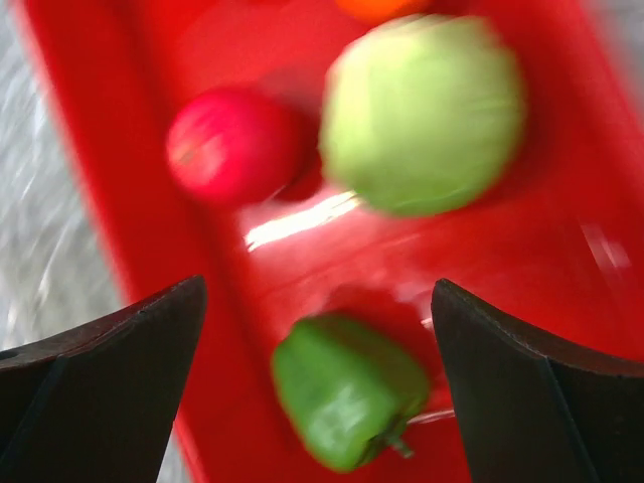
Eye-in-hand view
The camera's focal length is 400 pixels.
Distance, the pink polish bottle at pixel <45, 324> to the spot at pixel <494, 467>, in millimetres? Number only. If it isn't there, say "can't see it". can't see it
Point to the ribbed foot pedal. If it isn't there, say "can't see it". can't see it
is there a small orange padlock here No
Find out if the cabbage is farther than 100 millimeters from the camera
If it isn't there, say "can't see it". Yes
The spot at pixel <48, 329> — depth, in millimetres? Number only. 418
